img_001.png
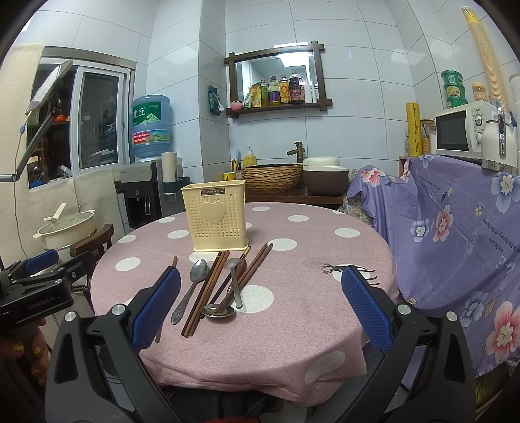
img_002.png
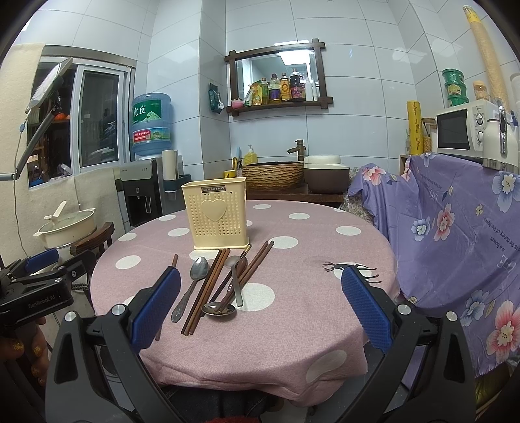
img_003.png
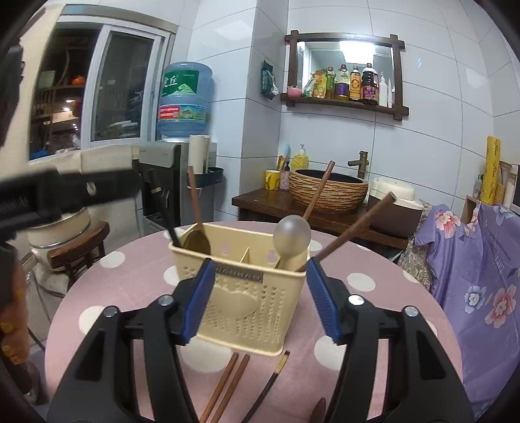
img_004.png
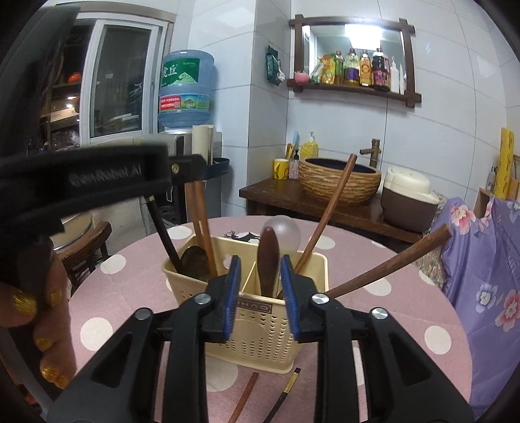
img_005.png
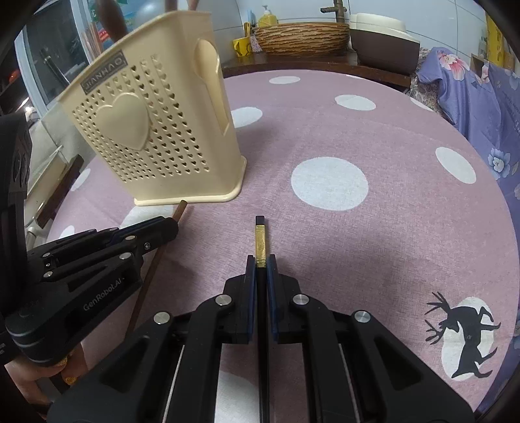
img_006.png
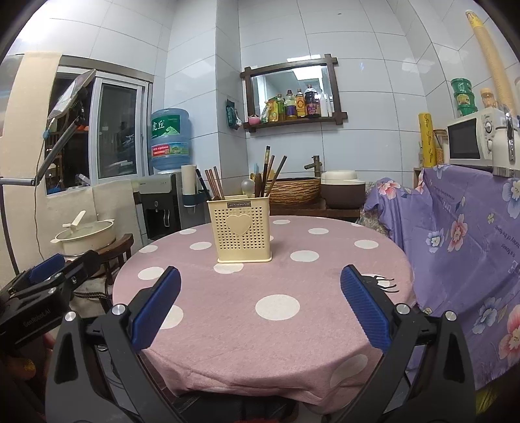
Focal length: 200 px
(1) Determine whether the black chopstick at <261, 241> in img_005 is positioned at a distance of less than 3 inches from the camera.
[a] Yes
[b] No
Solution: b
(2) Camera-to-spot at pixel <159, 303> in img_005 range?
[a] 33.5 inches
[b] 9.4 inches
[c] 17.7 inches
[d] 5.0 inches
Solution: d
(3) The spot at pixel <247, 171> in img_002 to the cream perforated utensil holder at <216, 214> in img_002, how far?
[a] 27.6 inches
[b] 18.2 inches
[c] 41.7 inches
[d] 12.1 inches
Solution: a
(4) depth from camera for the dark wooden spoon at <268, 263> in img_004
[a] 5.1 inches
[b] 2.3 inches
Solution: a
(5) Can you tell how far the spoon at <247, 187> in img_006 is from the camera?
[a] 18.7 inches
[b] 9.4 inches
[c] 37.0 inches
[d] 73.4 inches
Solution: a
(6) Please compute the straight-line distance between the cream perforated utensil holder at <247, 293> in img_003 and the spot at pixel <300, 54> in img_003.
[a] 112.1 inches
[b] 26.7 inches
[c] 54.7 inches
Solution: c
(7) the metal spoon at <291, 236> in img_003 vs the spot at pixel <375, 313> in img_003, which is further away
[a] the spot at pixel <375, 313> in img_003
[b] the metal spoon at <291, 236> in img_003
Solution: b
